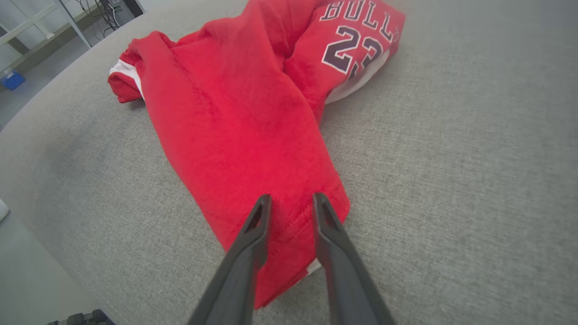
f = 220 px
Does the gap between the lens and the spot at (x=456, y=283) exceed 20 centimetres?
no
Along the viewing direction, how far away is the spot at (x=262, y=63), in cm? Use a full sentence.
The depth of the spot at (x=262, y=63) is 11.8 centimetres.
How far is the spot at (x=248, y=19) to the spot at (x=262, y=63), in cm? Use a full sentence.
The actual distance between the spot at (x=248, y=19) and the spot at (x=262, y=63) is close to 3.1 centimetres.
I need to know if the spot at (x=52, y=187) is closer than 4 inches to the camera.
no
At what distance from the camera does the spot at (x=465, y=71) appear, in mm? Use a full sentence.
The depth of the spot at (x=465, y=71) is 155 millimetres.
